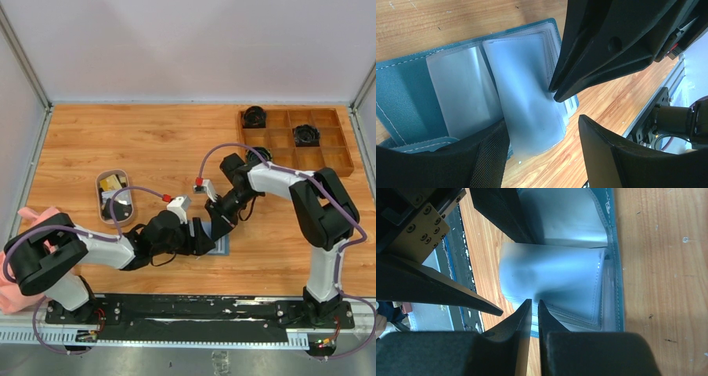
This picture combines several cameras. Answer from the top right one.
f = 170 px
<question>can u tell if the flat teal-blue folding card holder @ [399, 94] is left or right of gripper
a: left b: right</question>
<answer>a</answer>
